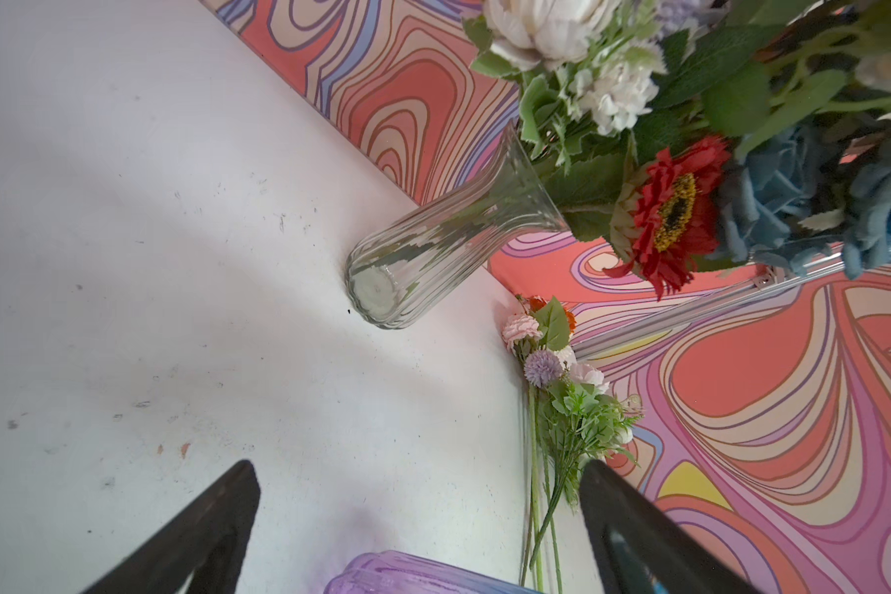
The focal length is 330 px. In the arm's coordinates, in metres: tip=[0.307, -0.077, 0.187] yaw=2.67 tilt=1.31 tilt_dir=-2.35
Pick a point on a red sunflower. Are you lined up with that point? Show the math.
Red sunflower: at (665, 233)
Going straight down, the gripper lands at: (185, 534)
Gap right in the picture ≈ 0.117 m
Gap up in the picture ≈ 0.128 m
Picture right, in the arm's axes = (cos(yaw), sin(yaw)) = (cos(2.67), sin(2.67)) = (-0.891, 0.454)
Picture up, in the arm's axes = (-sin(yaw), cos(yaw)) = (-0.454, -0.891)
Move = gap right * picture right + gap up * picture up = 0.117 * (-0.891, 0.454) + 0.128 * (-0.454, -0.891) = (-0.162, -0.061) m
New position = tip + move = (0.307, -0.077) + (-0.162, -0.061) = (0.145, -0.138) m
Length of the move = sqrt((-0.162)^2 + (-0.061)^2) = 0.173 m
Lined up (within 0.02 m)? 0.173 >= 0.02, so no
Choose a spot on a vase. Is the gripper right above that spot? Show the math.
Vase: at (414, 261)
Going straight down, the gripper lands at: (185, 534)
Gap right in the picture ≈ 0.085 m
Gap up in the picture ≈ 0.201 m
Picture right, in the arm's axes = (cos(yaw), sin(yaw)) = (cos(2.67), sin(2.67)) = (-0.891, 0.454)
Picture up, in the arm's axes = (-sin(yaw), cos(yaw)) = (-0.454, -0.891)
Move = gap right * picture right + gap up * picture up = 0.085 * (-0.891, 0.454) + 0.201 * (-0.454, -0.891) = (-0.167, -0.141) m
New position = tip + move = (0.307, -0.077) + (-0.167, -0.141) = (0.140, -0.218) m
Length of the move = sqrt((-0.167)^2 + (-0.141)^2) = 0.219 m
Lined up (within 0.02 m)? 0.219 >= 0.02, so no
